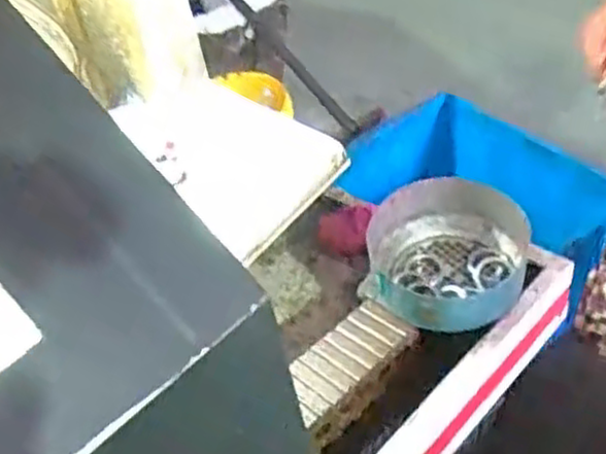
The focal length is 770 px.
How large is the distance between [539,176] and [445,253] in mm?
985

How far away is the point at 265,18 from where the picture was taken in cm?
219.7

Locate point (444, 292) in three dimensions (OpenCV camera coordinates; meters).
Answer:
(0.171, 0.080, 0.921)

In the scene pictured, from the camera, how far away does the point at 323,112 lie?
2.367 m

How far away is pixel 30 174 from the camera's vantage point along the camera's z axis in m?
0.493

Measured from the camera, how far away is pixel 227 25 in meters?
1.960

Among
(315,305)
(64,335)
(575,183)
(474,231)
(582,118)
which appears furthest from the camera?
(582,118)

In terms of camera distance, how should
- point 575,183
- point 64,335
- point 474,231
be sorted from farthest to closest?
point 575,183, point 474,231, point 64,335

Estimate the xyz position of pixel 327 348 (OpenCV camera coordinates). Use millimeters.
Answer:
(30, 150, 947)

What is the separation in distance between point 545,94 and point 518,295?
1.442 meters

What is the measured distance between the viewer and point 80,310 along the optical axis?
0.476 metres

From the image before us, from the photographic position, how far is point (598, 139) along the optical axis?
6.994ft

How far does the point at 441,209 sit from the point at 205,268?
0.571m

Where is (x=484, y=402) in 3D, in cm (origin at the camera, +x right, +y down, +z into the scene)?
(21.7, 20.9, 90.7)

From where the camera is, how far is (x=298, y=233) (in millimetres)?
1195

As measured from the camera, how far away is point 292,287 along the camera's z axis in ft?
3.817

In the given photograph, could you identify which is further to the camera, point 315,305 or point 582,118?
point 582,118

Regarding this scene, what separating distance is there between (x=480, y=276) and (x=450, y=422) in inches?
7.54

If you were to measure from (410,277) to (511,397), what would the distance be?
66.2cm

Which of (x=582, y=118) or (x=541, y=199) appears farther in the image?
(x=582, y=118)

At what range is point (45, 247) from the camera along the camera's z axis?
0.474m

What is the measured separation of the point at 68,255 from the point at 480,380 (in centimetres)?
55.4

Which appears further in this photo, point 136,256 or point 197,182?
point 197,182
